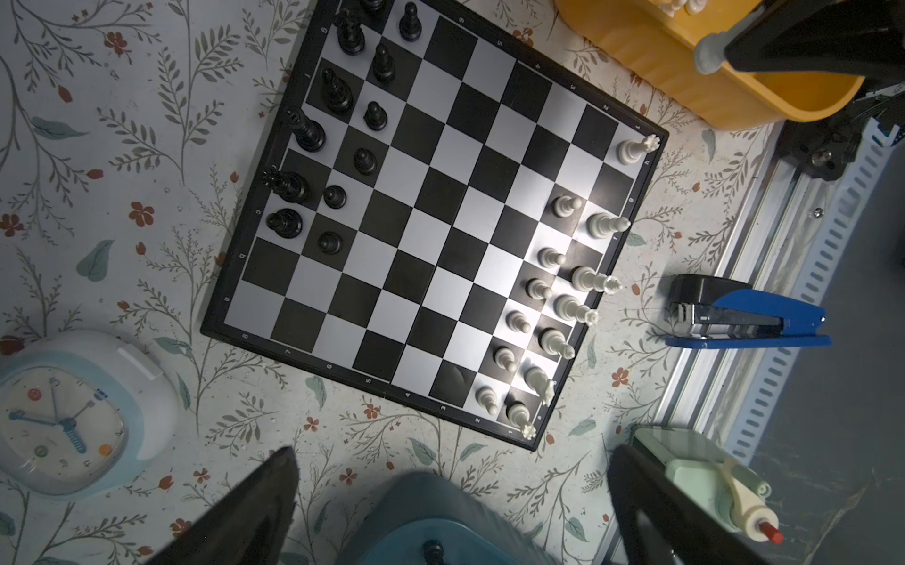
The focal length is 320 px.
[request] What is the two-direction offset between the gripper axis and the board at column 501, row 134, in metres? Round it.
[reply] 0.04 meters to the right, then 0.07 meters up
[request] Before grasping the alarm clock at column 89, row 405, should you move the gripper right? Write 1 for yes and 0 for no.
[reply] 0
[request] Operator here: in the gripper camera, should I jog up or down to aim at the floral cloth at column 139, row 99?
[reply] up
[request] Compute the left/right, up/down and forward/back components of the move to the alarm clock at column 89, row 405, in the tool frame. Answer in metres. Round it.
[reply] 0.24 meters to the left, then 0.08 meters down, then 0.10 meters forward
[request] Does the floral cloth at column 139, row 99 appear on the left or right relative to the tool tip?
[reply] left
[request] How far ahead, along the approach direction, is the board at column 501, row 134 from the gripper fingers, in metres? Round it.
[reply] 0.21 meters
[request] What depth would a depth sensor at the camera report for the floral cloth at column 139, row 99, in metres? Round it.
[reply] 0.22 meters
